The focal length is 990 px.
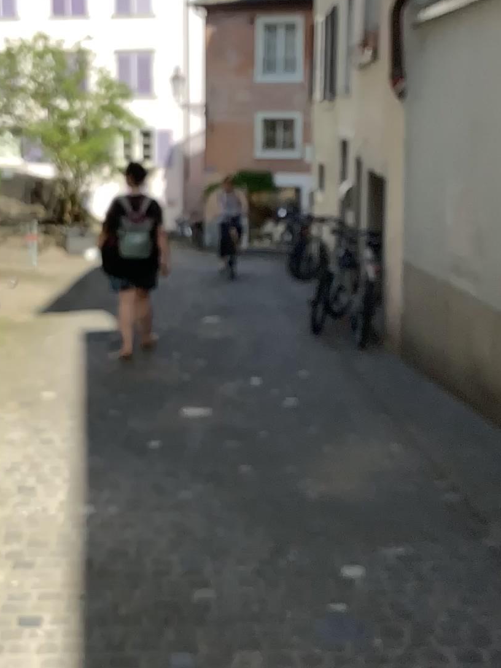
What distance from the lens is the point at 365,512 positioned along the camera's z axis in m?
4.42

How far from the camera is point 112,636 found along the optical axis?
318 cm

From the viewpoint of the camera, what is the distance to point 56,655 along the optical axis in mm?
3051

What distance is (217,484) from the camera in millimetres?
4796

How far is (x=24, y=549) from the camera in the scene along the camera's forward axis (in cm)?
392

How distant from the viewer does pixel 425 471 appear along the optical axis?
4.99 metres

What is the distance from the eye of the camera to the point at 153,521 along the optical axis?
4275 millimetres
